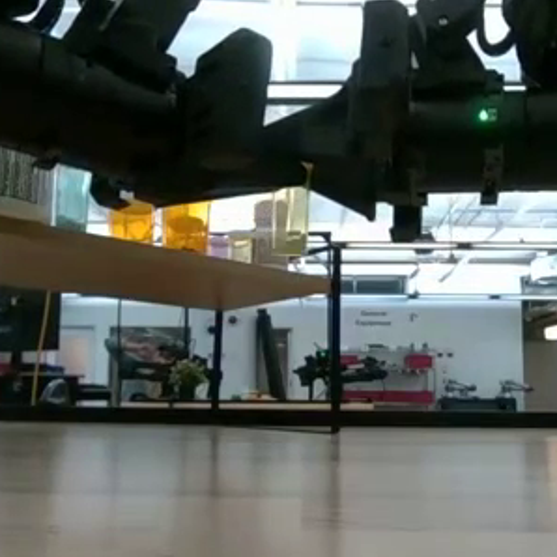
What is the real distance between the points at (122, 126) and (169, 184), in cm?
7.0
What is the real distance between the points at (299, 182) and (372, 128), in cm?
7.9
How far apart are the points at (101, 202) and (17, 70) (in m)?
0.126
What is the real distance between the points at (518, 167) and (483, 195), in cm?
3.1
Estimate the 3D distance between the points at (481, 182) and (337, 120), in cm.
9.0
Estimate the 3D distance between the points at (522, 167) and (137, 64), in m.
0.208
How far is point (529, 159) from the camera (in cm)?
33.1
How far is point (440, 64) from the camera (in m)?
0.346
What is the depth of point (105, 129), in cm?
29.0
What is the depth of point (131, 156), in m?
0.303
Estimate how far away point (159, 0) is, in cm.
30.3
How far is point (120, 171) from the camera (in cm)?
31.1
